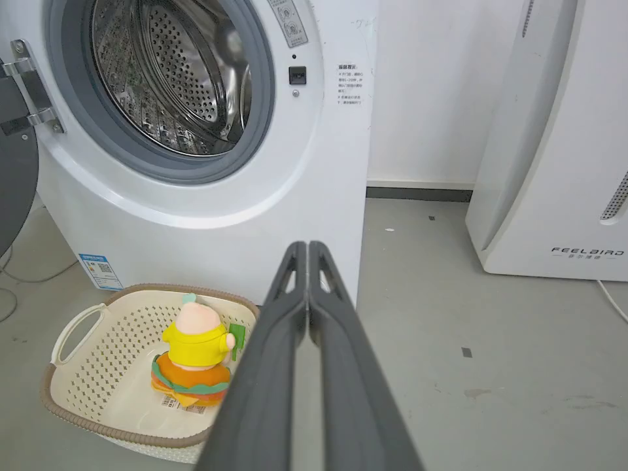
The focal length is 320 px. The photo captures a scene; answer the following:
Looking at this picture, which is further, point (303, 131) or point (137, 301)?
point (137, 301)

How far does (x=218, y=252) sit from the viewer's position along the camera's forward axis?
1.969ft

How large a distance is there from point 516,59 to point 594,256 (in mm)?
442

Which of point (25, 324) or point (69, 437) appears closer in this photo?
point (69, 437)

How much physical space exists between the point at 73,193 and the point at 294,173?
414 millimetres

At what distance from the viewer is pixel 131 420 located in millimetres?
522

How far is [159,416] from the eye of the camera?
0.528m

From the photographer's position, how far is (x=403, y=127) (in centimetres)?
91.0

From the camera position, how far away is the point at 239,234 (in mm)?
563

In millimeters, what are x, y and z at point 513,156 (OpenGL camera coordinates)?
(390, 155, -638)

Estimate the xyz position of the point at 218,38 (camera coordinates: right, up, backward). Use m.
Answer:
(-0.221, 0.458, -0.726)

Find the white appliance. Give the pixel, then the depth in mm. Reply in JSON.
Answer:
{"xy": [577, 143], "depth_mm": 544}

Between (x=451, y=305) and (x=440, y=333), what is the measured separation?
85mm

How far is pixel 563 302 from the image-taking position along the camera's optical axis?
0.708 metres

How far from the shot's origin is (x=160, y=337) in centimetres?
62.8

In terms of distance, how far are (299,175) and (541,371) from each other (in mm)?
557

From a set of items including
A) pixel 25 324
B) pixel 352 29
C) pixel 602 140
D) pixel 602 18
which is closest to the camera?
pixel 352 29

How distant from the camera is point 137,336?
599 mm
